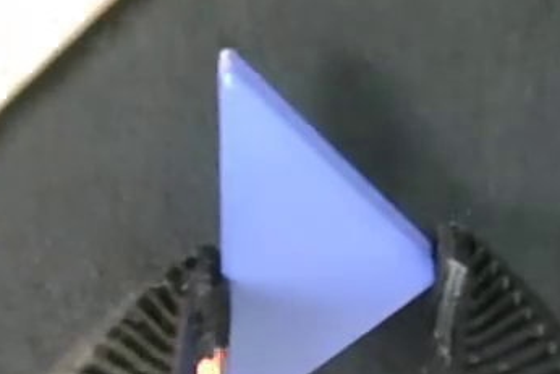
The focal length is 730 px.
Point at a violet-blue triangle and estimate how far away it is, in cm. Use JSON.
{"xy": [296, 233], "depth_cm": 12.3}
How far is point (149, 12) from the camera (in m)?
0.12
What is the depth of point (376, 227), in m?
0.12
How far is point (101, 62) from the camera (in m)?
0.12
